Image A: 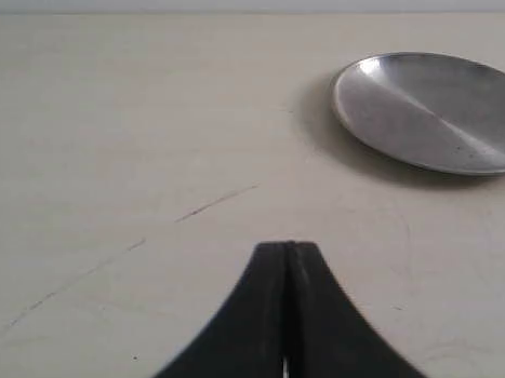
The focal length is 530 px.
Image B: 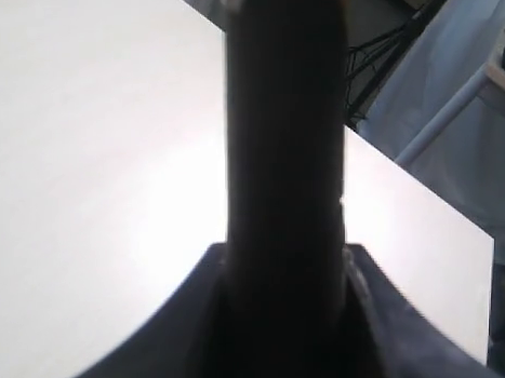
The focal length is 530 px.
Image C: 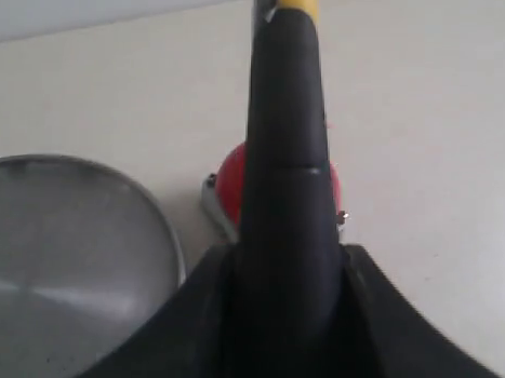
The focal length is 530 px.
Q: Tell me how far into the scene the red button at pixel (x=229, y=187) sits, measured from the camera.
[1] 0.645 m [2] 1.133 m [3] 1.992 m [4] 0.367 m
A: 4
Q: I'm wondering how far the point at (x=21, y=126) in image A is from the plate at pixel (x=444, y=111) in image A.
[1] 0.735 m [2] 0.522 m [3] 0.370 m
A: 3
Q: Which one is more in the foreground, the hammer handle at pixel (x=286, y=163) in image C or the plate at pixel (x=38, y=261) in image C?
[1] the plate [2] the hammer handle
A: 2
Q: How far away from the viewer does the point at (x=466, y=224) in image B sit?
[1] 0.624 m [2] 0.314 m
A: 1
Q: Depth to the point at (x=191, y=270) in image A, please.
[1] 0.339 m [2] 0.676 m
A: 1
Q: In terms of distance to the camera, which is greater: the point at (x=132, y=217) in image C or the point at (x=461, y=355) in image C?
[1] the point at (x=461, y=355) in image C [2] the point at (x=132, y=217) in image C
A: 2
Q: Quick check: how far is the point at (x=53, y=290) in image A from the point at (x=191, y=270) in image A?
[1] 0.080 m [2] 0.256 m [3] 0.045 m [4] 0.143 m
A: 1
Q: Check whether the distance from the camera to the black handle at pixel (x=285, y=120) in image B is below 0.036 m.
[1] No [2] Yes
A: 1
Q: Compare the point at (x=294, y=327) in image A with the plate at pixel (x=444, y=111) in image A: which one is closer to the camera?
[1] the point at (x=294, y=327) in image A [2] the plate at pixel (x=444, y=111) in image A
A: 1
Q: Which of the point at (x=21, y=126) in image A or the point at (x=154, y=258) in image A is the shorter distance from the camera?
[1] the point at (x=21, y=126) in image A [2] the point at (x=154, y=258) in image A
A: 2
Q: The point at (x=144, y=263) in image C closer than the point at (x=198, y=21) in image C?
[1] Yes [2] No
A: 1
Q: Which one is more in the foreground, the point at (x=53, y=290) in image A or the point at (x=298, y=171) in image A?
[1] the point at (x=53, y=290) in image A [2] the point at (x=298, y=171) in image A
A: 1
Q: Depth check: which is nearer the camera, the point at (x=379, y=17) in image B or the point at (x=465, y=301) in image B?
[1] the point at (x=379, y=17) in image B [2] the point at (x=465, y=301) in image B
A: 2
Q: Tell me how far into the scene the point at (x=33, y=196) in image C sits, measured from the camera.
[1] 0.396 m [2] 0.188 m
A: 1
